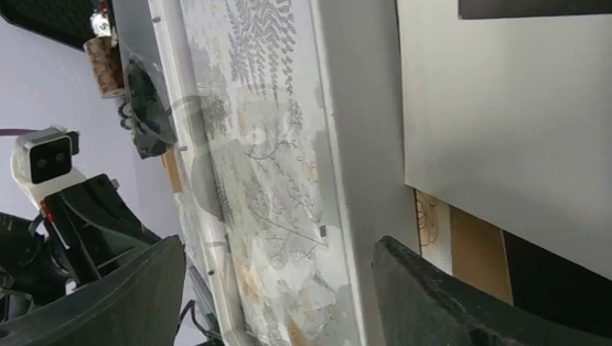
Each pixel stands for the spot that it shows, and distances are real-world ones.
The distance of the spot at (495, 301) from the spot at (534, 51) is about 5.2 centimeters.
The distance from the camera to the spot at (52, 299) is 47.7 centimeters.
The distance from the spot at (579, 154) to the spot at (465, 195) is 3.7 centimeters.
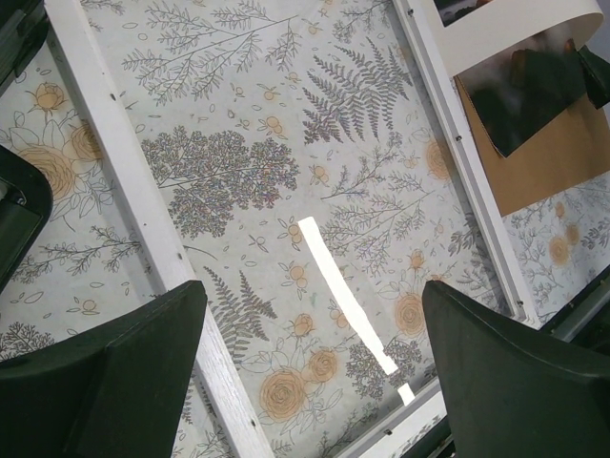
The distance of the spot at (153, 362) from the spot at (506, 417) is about 8.2 centimeters.
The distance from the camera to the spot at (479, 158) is 46.9 centimeters.
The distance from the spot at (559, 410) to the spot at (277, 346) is 28.5 centimeters.
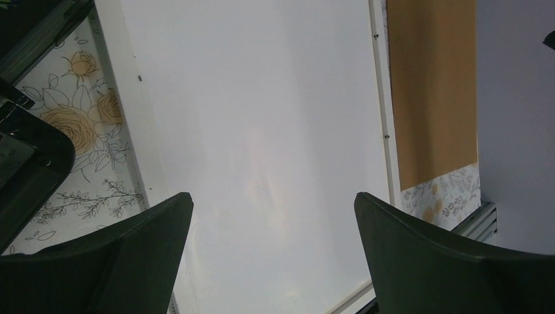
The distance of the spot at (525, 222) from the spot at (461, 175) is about 25.2 centimeters.
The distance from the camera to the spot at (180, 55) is 26.3 centimeters.
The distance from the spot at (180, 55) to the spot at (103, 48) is 6.3 centimeters.
